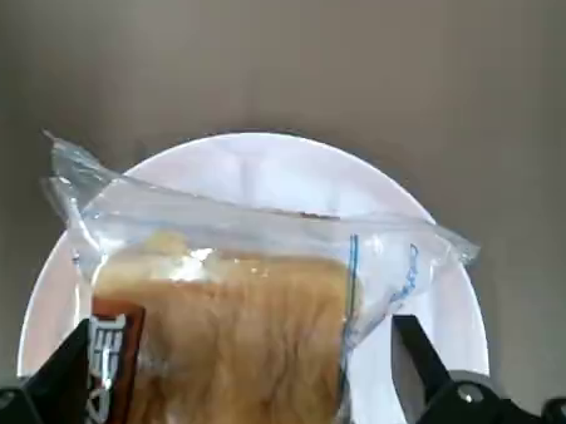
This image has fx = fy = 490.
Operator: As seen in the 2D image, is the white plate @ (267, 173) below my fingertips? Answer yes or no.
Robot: No.
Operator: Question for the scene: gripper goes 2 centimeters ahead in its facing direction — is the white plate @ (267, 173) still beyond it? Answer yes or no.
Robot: yes
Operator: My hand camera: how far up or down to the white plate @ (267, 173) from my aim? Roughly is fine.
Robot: Just 4 centimeters up.
